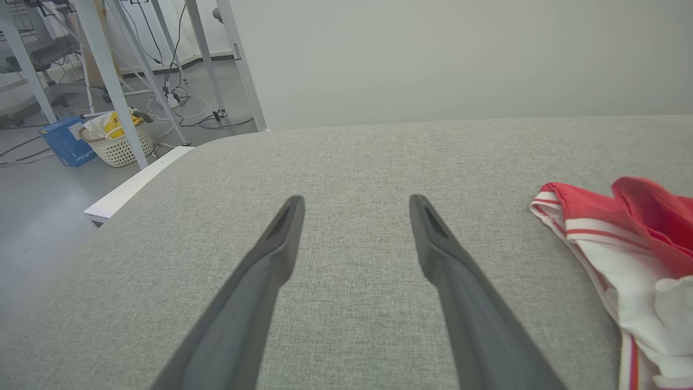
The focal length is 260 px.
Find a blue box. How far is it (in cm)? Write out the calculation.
Pixel: (73, 150)
Edges: (57, 121), (79, 165)
Size in the image = √((79 - 57)² + (165 - 121)²) = 49 px
Physical size ≈ 23.0 cm
Distance from the camera = focal length × physical size / size in the image = 260 × 23.0 / 49 = 122.0 cm
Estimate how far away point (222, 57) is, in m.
2.656
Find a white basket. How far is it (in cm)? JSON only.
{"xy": [111, 149], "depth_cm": 118.2}
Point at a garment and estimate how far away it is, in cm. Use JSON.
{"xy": [626, 233], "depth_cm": 16.7}
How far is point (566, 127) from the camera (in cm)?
34.5
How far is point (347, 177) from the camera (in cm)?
29.2
